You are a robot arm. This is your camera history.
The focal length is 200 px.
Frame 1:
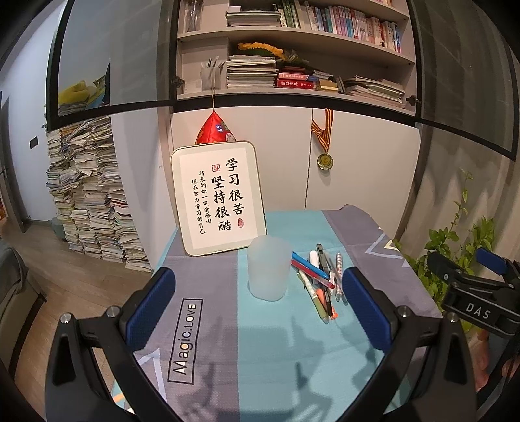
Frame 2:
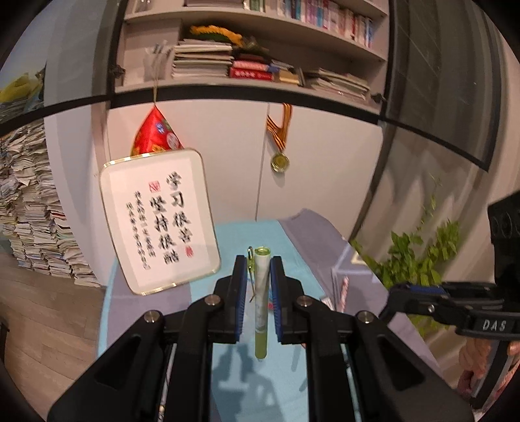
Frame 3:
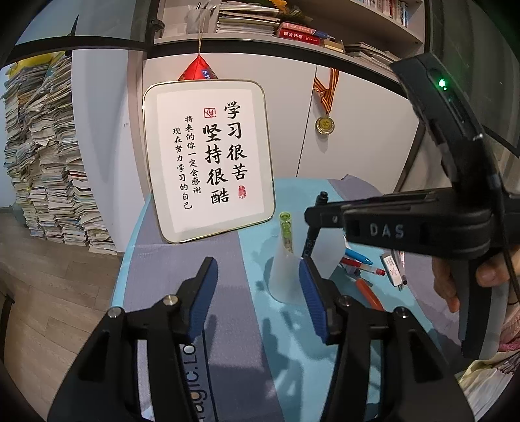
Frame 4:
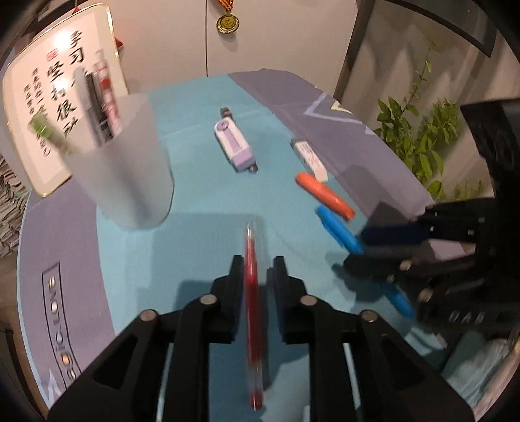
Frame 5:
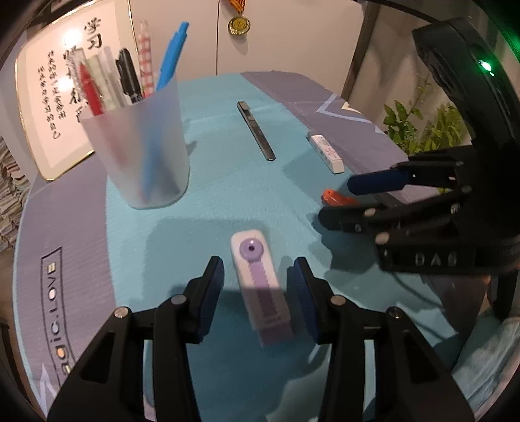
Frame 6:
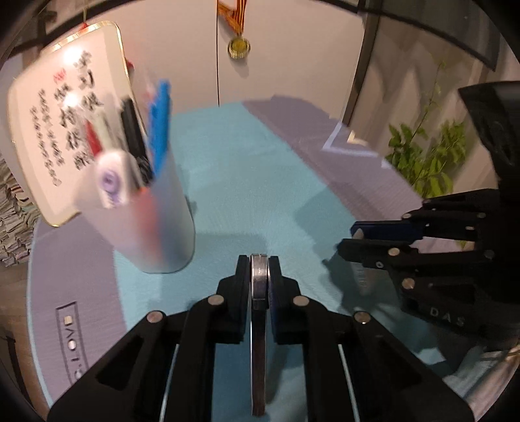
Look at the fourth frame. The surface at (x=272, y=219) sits 17.3 cm from the camera.
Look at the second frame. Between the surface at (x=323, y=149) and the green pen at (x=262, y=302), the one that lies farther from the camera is the surface at (x=323, y=149).
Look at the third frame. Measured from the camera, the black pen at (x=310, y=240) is 17.6 cm away.
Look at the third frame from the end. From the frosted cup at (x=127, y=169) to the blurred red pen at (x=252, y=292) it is 11.9 cm.
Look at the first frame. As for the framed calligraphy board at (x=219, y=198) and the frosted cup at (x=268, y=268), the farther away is the framed calligraphy board.
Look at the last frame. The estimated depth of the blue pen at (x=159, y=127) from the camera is 10.0 cm.
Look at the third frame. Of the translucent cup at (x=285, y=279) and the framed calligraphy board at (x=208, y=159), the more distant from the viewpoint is the framed calligraphy board.
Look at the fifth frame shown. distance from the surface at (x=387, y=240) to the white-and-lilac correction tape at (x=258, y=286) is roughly 7.7 cm
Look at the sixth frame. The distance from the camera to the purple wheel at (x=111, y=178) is 9.8 cm.
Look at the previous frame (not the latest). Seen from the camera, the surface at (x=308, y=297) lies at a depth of 8.5 cm.
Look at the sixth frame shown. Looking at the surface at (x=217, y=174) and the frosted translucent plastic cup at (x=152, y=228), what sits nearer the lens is the frosted translucent plastic cup at (x=152, y=228).
